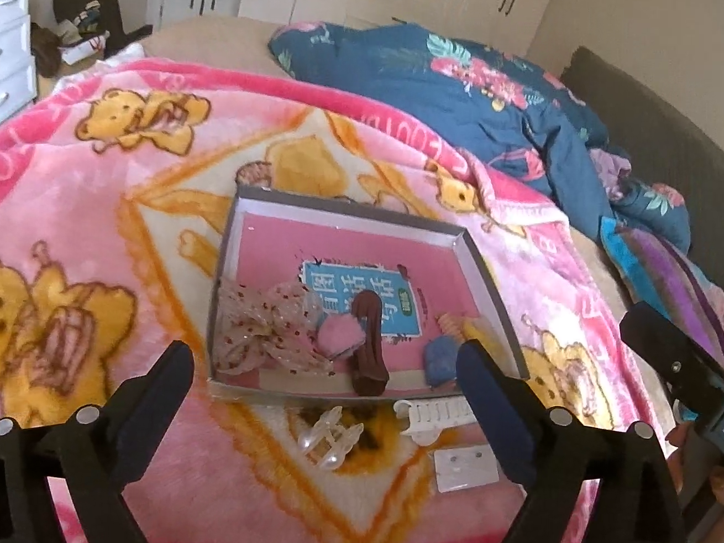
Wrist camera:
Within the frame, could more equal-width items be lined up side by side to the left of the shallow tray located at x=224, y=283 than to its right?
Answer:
no
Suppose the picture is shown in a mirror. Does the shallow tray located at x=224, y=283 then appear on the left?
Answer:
no
